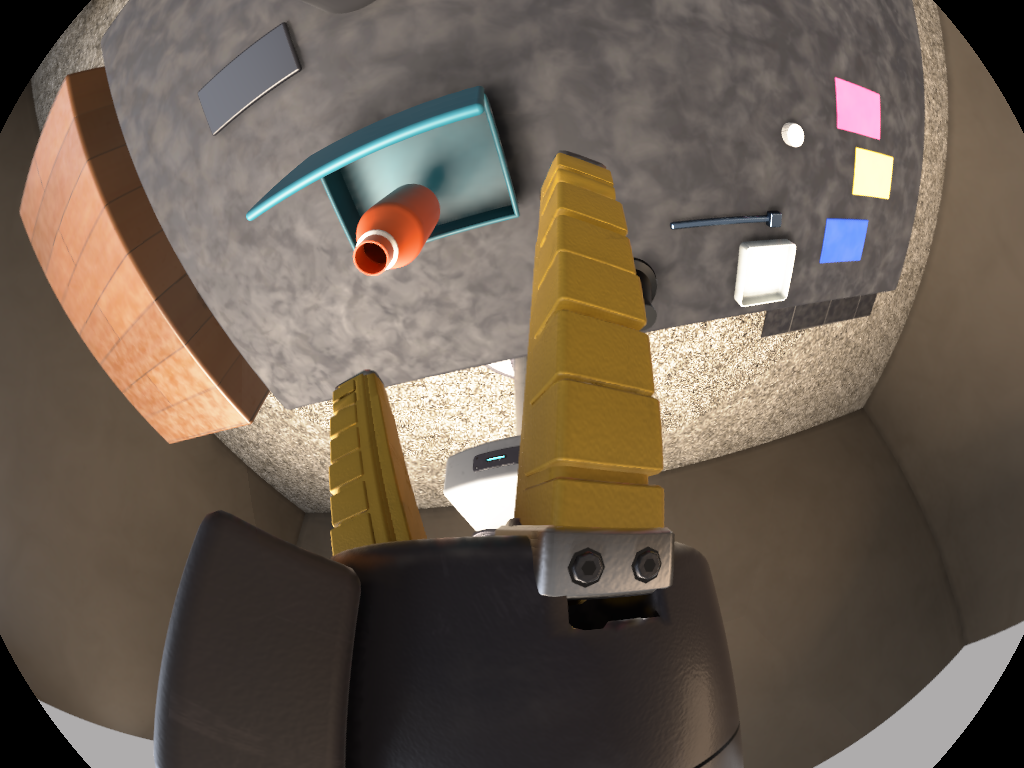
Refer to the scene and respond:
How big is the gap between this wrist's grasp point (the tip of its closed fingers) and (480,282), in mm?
296

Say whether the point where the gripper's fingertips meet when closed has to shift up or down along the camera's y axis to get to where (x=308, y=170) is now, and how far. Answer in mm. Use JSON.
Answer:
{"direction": "up", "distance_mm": 127}

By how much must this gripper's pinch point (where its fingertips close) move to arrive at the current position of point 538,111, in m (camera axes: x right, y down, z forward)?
(0.028, -0.262, 0.132)

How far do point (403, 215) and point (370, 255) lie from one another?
2.06 inches

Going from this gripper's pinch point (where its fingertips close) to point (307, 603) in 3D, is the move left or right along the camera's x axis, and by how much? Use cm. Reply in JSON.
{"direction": "left", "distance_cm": 2.1}

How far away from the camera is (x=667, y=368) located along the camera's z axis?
1.583 metres

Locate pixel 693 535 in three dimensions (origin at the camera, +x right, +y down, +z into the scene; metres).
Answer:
(1.169, 0.976, 1.852)

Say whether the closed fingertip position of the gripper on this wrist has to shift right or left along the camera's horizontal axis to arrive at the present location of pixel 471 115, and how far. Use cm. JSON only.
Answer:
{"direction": "left", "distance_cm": 2.1}

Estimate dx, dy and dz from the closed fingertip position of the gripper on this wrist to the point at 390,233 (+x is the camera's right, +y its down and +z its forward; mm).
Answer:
(-83, -90, 73)

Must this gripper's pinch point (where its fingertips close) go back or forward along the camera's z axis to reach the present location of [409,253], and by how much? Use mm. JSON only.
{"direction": "forward", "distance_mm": 97}

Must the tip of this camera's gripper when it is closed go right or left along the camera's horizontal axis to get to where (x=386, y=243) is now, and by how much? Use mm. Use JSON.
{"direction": "left", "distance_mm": 82}

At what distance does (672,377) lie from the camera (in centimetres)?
162.5

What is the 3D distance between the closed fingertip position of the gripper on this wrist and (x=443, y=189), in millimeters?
275

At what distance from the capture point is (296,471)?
220.7 cm

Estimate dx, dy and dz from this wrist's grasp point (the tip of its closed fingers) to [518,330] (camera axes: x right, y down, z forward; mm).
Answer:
(10, -58, 323)

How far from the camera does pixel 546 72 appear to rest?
0.792 ft

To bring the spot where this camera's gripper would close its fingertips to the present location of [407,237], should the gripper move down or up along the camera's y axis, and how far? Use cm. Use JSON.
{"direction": "up", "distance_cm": 9.1}

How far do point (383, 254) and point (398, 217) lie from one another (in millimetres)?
58

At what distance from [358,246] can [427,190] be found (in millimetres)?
120

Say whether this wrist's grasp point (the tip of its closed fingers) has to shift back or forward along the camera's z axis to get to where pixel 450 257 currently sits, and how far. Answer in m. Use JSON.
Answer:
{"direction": "forward", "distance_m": 0.247}
